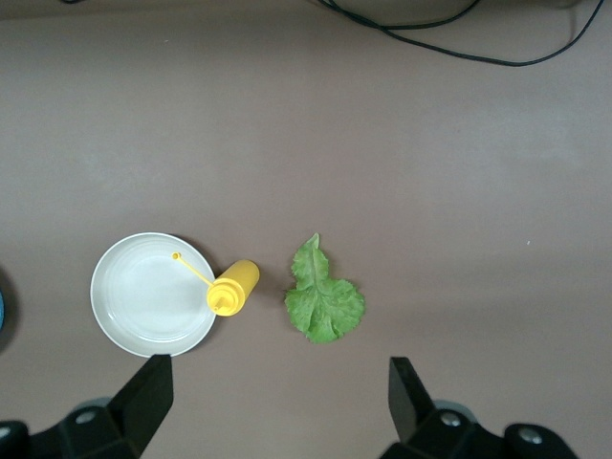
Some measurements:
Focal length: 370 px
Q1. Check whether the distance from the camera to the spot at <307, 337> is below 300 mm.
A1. No

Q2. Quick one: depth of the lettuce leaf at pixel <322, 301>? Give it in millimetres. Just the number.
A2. 576

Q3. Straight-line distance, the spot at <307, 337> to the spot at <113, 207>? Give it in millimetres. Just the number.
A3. 368

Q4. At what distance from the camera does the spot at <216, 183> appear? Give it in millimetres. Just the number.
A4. 575

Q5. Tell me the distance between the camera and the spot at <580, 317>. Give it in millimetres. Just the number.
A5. 588

